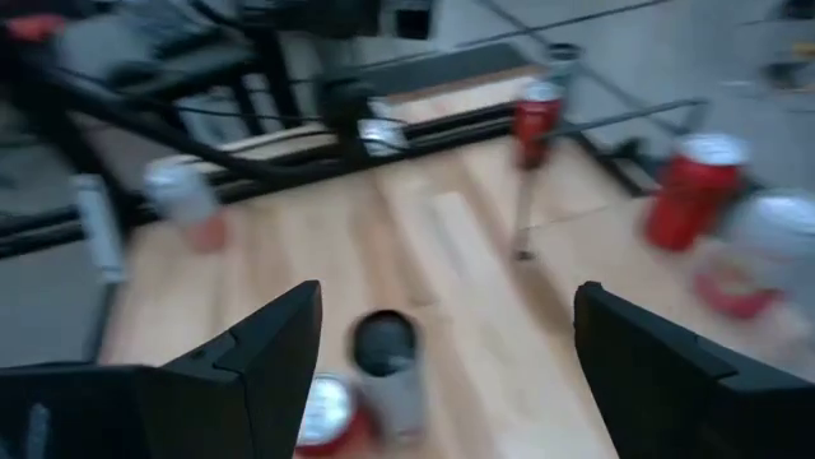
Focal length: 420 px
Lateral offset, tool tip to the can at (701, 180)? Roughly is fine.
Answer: 27 cm to the right
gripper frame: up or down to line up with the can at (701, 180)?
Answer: down
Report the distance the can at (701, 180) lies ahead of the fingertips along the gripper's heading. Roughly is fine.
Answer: 30 cm
